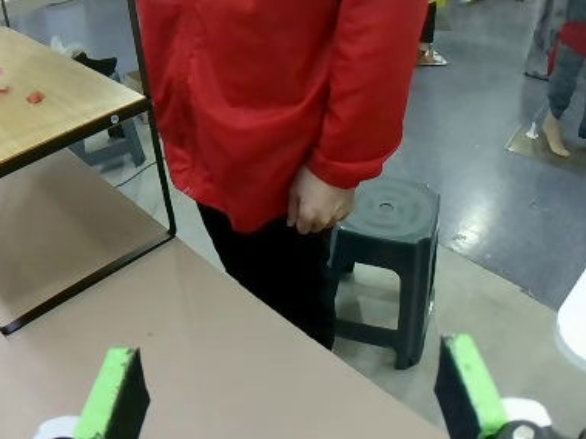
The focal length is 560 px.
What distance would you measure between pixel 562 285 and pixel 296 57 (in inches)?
56.52

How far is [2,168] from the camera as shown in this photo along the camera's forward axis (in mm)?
399

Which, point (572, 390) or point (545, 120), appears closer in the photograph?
point (572, 390)

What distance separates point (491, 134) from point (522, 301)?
3.414 feet

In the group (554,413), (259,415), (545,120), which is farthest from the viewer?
(545,120)

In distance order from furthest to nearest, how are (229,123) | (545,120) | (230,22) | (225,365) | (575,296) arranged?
1. (545,120)
2. (229,123)
3. (230,22)
4. (575,296)
5. (225,365)

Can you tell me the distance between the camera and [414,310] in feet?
4.380

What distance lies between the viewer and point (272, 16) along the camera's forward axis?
537 millimetres

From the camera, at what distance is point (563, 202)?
6.528 ft

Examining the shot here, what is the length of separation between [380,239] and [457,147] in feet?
4.138

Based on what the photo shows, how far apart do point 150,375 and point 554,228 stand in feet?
5.871

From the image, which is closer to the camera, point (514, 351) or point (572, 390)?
point (572, 390)

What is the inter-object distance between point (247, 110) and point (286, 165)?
0.080 metres

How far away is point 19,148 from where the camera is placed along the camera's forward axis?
16.29 inches

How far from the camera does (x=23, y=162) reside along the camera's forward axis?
41.2 cm

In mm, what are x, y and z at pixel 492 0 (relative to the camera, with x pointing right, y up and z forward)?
(1717, 1842, 4268)

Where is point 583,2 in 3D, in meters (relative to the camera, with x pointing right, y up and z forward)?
(1.172, 0.853, 1.892)

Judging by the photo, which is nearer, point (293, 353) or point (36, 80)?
point (293, 353)

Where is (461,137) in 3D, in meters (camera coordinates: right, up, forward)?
(0.756, 0.360, 2.386)

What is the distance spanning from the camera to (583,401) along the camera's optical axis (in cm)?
129.4

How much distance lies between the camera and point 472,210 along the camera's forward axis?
1.973 metres

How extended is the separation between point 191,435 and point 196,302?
142 mm

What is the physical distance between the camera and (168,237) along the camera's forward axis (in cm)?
57.8
